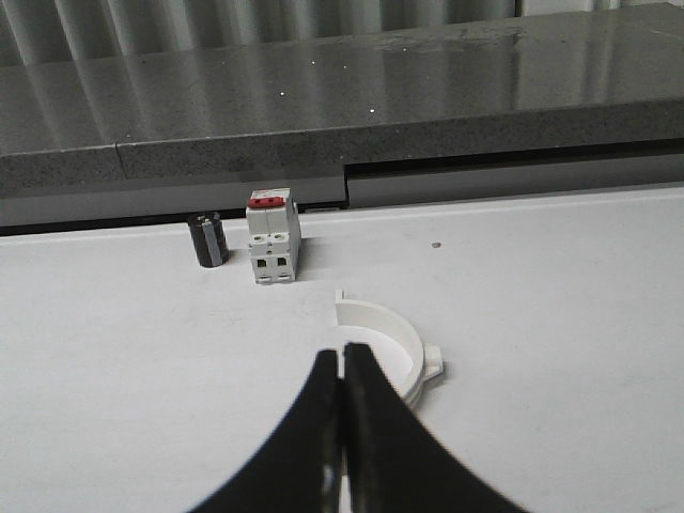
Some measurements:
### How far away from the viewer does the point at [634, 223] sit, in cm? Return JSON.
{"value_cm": 48.7}

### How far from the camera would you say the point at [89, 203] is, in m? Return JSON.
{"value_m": 0.591}

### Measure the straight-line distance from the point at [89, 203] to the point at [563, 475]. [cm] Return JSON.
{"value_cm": 53.2}

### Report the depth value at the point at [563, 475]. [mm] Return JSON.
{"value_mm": 275}

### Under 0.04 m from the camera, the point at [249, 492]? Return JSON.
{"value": false}

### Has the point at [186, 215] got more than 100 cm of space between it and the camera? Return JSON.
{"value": false}

